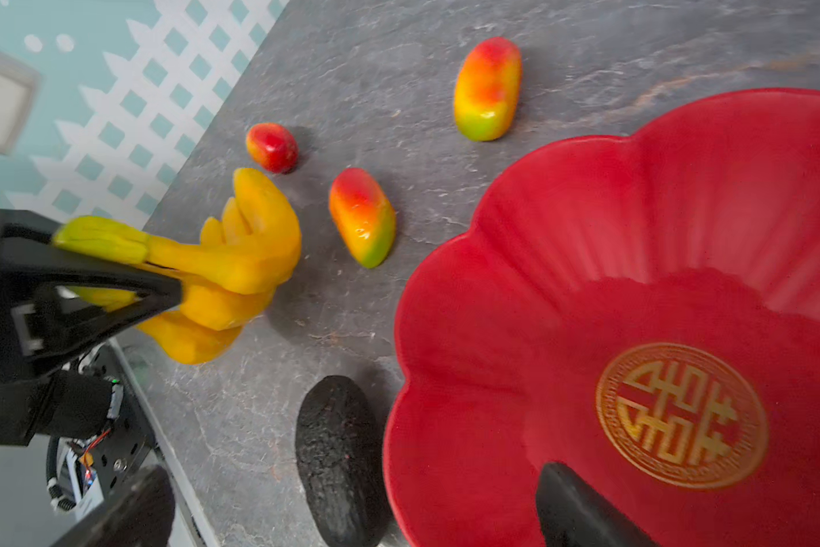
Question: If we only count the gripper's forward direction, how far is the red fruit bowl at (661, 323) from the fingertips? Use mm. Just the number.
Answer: 101

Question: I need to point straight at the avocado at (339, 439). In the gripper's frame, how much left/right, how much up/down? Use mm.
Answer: 7 to the left, then 91 down

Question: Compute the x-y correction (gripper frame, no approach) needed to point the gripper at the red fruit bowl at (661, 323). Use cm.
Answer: 15.8 to the right, then 2.3 down

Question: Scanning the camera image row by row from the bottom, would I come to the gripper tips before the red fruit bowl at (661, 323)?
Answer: yes

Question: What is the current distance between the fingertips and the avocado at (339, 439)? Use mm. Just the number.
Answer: 132

